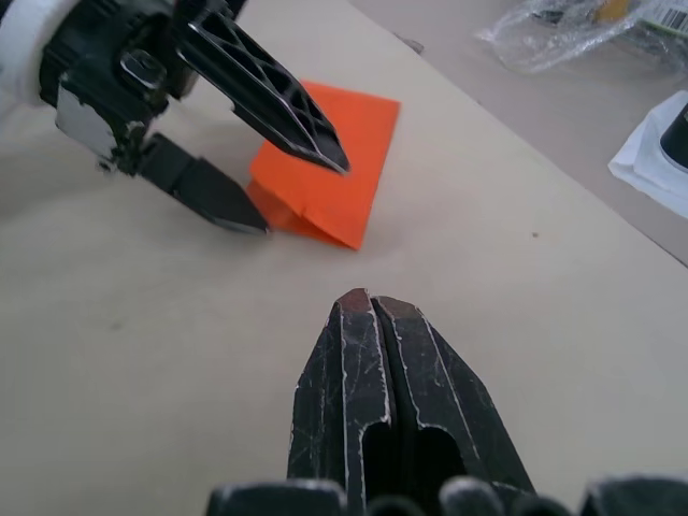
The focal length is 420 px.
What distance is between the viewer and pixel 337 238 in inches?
8.48

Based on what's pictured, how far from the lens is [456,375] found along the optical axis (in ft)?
0.221

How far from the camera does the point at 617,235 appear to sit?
0.233 m

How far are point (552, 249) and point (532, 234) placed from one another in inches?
0.50

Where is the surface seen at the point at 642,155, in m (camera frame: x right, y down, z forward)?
(0.197, -0.067, 0.277)

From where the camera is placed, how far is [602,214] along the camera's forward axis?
0.797 feet

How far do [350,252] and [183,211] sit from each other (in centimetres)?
9.2

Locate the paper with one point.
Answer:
[350, 176]

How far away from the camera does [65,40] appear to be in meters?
0.145

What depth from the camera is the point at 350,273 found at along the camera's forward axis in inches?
8.00

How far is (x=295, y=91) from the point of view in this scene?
0.164m

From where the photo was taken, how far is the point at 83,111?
15.2 centimetres

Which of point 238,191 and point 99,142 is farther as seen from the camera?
point 238,191

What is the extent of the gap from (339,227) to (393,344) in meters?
0.152

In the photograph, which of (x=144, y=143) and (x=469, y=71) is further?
(x=469, y=71)

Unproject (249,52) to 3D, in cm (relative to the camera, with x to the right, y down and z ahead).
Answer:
(-3.6, -7.7, 15.8)

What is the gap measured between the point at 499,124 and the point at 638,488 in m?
0.282
